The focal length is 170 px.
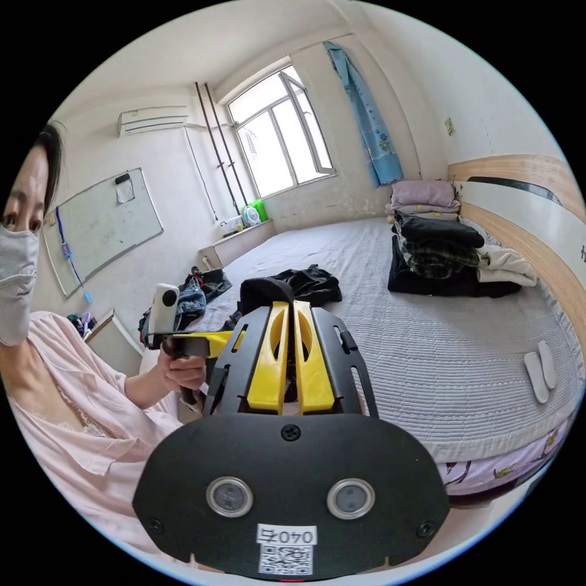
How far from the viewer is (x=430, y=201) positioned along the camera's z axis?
1.13 m

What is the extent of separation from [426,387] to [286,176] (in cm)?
285.8

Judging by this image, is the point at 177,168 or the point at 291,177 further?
the point at 291,177

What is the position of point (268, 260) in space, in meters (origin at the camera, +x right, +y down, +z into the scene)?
(-0.222, -0.339, 1.447)

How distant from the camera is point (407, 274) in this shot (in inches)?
20.39

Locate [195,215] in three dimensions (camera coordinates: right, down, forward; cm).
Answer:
(-125.7, -105.7, 180.5)

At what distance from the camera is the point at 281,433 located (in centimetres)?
4.5

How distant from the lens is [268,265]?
1304 millimetres

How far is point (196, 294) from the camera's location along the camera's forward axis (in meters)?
0.91

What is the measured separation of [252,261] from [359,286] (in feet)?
3.78

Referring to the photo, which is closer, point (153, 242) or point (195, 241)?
point (153, 242)

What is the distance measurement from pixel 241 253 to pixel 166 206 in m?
1.12

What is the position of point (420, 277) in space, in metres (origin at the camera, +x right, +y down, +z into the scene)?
(0.428, -0.076, 0.490)

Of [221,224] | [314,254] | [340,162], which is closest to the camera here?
[314,254]

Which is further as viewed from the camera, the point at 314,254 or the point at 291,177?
the point at 291,177

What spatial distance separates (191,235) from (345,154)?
2089 mm

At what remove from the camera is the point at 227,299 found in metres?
0.98

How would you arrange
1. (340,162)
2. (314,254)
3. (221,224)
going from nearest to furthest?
1. (314,254)
2. (340,162)
3. (221,224)

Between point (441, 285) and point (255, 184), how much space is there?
2979 mm

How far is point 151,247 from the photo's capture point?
4.699 ft

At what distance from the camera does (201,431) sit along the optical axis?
0.04 meters

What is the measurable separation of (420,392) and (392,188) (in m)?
2.06

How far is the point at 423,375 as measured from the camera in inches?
11.58
